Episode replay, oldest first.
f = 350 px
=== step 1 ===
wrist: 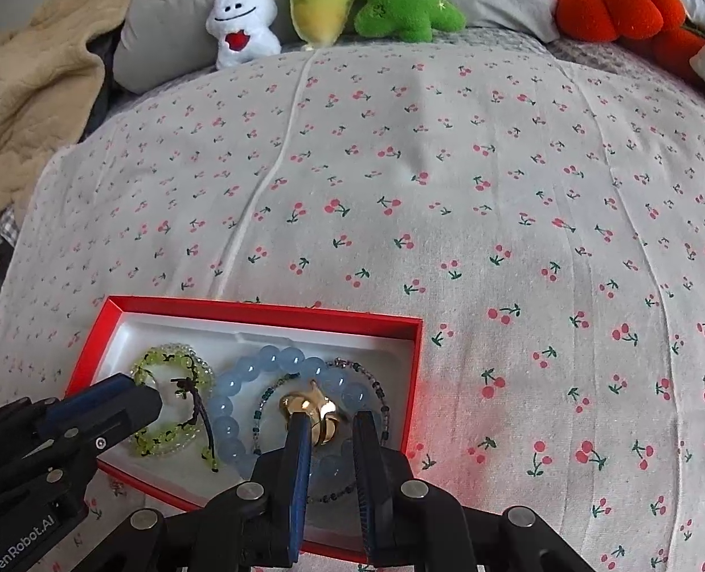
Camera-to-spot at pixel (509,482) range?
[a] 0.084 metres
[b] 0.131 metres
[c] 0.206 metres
b
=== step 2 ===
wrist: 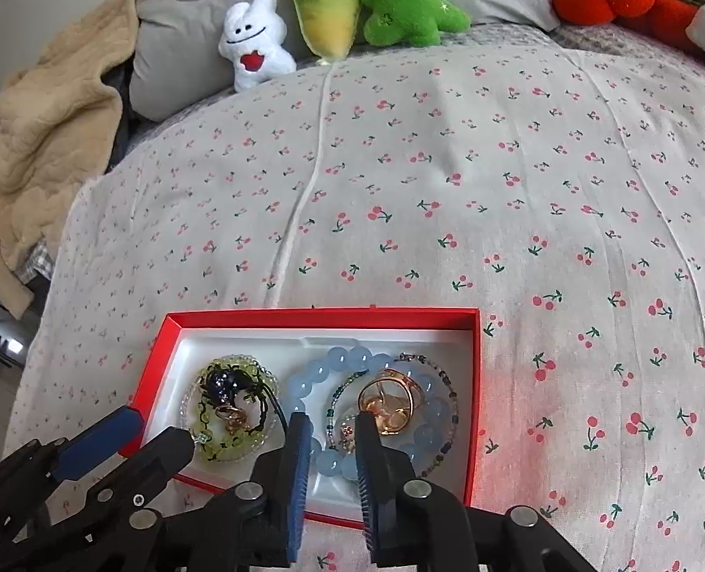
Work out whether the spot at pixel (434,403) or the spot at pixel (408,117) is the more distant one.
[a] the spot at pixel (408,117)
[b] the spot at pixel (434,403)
a
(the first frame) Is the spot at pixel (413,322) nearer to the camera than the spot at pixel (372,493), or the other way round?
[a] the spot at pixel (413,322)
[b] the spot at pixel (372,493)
b
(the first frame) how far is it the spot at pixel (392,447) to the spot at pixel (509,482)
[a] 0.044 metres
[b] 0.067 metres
b
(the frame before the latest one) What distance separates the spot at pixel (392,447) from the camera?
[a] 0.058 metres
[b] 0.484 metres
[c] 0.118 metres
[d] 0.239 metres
c
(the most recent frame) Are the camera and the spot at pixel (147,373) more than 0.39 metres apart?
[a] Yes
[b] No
b
